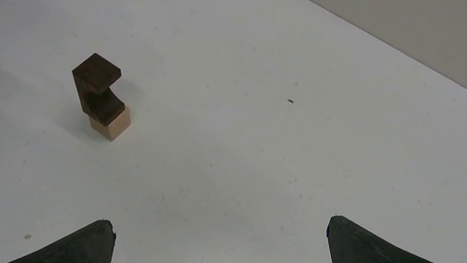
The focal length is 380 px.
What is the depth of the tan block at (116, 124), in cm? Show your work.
Physical span ≈ 3.5 cm
Endpoints: (97, 130), (129, 120)
Span in the image = √((129 − 97)² + (130 − 120)²) = 34 px
Distance = focal length × physical span / span in the image = 380 × 3.5 / 34 = 39.1 cm
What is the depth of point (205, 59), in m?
0.466
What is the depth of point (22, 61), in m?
0.415
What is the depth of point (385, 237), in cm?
40.2
